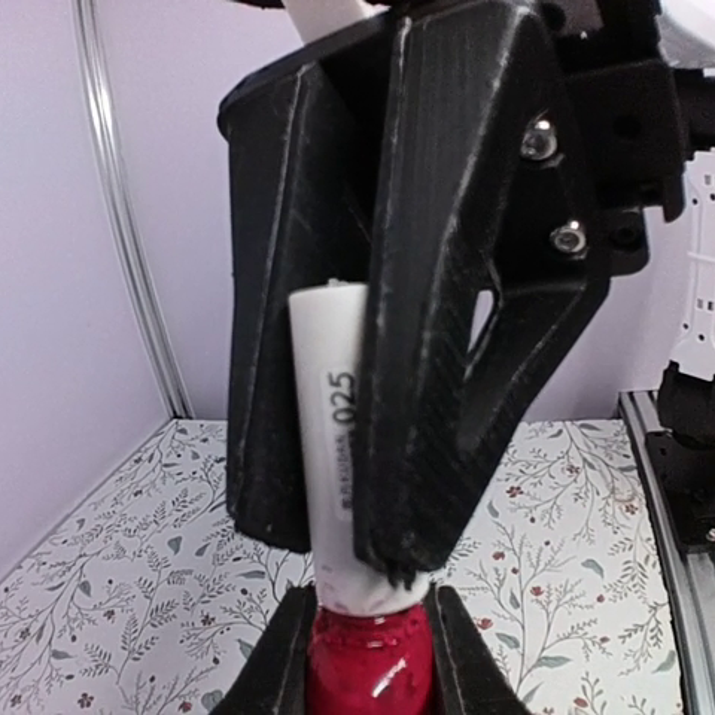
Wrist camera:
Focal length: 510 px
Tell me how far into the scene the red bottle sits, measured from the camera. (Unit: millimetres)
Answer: approx. 61 mm
